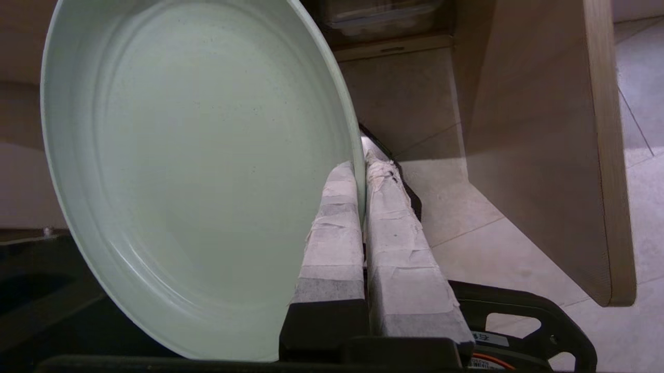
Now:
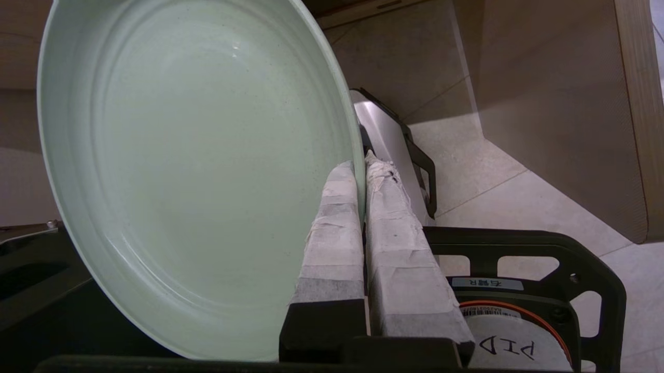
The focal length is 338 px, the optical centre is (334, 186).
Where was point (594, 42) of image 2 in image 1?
[576, 133]
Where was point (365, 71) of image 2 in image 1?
[363, 106]
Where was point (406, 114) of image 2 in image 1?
[399, 151]
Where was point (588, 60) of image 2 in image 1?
[570, 145]
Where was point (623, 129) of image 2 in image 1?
[595, 209]
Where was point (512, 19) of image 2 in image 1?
[507, 90]
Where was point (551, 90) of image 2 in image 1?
[537, 159]
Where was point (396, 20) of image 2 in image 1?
[397, 64]
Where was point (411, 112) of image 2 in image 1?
[403, 150]
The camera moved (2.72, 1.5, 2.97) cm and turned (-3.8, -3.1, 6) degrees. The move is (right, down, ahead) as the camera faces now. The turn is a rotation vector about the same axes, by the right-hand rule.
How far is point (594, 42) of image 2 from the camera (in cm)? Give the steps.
Match in image 1: (576, 133)
Lens distortion: small
Without the rotation = (576, 133) rotated by (3.8, 3.1, -6) degrees = (600, 79)
Parallax in y = 79 − 42 = 37 px
Pixels from centre = 79 − 186 = -107 px
Depth = (focal length × move down − pixels from centre × move ahead) ÷ parallax = (338 × 1.5 − (-107) × 2.97) ÷ 37 = (507 − (-317.79)) ÷ 37 = 824.79 ÷ 37 = 22.3 cm
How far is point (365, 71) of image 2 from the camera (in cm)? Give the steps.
Match in image 1: (363, 106)
Lens distortion: small
Without the rotation = (363, 106) rotated by (3.8, 3.1, -6) degrees = (372, 78)
Parallax in x = 372 − 365 = 7 px, too small to triangulate
Depth by eye ≈ 110.0 cm
